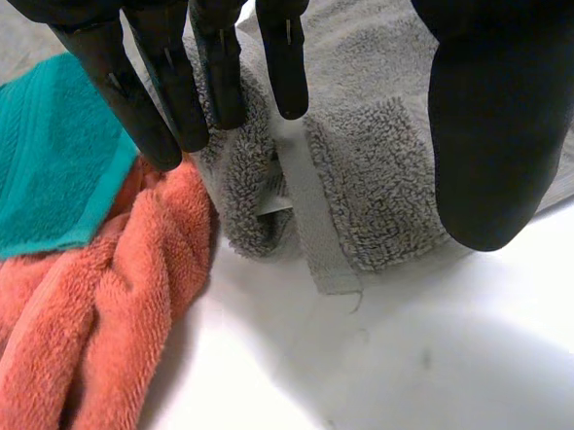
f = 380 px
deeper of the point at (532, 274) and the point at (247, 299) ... the point at (247, 299)
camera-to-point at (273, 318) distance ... 0.186 m
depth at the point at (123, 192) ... 0.231 m
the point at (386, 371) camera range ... 0.158 m
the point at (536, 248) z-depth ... 0.168 m
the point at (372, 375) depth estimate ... 0.159 m
